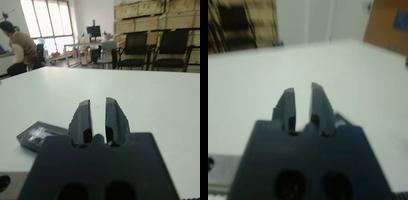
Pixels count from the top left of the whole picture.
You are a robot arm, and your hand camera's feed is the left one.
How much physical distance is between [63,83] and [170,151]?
48.3 centimetres

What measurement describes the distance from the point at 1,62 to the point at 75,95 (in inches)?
151.28

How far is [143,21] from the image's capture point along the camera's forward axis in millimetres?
2559

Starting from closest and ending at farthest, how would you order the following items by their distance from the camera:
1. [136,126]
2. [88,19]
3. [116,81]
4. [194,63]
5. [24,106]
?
1. [136,126]
2. [24,106]
3. [116,81]
4. [194,63]
5. [88,19]

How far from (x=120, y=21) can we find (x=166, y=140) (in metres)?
3.155

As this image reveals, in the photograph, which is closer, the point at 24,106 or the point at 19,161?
the point at 19,161

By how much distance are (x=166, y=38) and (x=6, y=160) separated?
2.800 metres

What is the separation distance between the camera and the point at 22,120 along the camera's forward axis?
332 mm

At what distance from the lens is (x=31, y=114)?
0.354 meters

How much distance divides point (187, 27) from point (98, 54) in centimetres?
214.4

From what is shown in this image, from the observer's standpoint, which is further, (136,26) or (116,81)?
(136,26)

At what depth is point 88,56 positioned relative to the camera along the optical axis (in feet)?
13.485

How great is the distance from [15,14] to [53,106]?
423.6cm

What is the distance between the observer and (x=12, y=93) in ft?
1.714

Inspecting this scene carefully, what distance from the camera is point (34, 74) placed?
2.469ft

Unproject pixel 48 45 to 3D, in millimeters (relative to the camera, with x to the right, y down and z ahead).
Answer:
(-1777, -1859, 4364)

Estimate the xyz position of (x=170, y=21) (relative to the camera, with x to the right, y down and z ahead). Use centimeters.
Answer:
(128.3, -143.5, 230.3)

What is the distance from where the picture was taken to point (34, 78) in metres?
0.693

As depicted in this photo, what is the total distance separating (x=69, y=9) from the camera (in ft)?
15.165

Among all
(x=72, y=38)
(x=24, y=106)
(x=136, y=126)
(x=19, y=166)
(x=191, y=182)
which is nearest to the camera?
(x=191, y=182)

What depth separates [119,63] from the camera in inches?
92.63

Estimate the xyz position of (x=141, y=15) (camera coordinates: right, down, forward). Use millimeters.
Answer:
(829, -1694, 2545)

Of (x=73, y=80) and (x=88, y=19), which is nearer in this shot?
(x=73, y=80)
